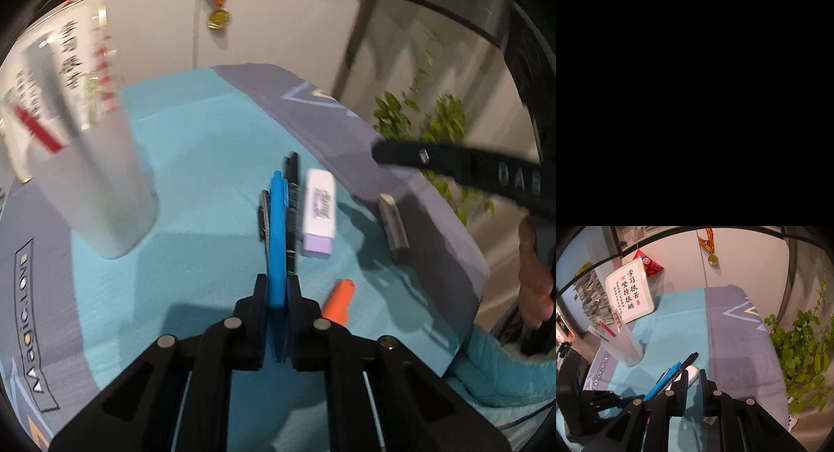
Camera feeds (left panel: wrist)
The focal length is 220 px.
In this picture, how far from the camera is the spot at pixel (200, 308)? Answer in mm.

120 millimetres.

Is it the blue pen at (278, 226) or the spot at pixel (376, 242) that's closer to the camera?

The blue pen at (278, 226) is closer.

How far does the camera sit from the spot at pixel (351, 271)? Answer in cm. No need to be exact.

About 15 centimetres.

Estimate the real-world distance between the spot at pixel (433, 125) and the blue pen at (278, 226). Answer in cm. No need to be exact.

Roughly 61 centimetres in a straight line.

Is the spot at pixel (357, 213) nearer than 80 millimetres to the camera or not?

No

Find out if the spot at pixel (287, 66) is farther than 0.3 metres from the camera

Yes

